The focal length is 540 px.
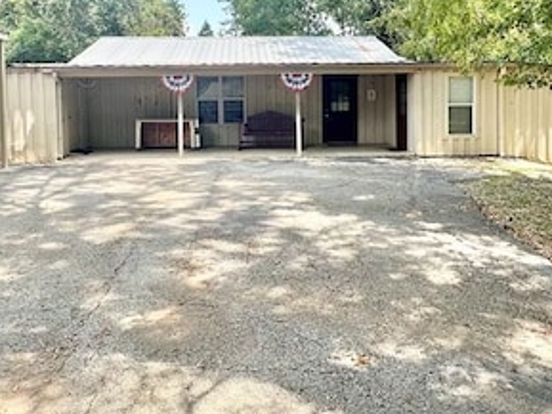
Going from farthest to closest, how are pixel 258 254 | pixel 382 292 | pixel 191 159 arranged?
pixel 191 159
pixel 258 254
pixel 382 292

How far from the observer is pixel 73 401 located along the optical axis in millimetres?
2823

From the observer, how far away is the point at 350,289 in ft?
14.5

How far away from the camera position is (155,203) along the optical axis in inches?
291

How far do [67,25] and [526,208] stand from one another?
2172cm

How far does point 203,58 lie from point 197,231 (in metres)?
7.97

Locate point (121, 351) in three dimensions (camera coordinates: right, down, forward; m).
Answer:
(-0.92, 0.83, 3.34)

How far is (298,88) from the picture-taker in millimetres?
11935

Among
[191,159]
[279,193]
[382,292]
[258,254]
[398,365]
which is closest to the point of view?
[398,365]

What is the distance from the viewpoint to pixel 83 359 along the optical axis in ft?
10.7

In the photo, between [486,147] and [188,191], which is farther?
[486,147]

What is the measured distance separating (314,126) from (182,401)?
1246cm

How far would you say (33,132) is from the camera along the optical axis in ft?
38.6

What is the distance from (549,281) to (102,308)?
3571 millimetres

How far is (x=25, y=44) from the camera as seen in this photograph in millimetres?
23022

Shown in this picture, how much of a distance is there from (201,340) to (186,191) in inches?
191

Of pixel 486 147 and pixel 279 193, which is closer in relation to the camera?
pixel 279 193

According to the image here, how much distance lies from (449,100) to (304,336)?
9.99 m

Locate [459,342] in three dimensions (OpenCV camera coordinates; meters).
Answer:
(1.14, 0.81, 3.54)

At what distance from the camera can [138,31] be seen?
23.5 metres

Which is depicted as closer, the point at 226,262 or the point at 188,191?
the point at 226,262

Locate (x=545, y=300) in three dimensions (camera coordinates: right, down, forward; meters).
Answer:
(2.03, 0.67, 4.25)

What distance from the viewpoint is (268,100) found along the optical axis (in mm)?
14545
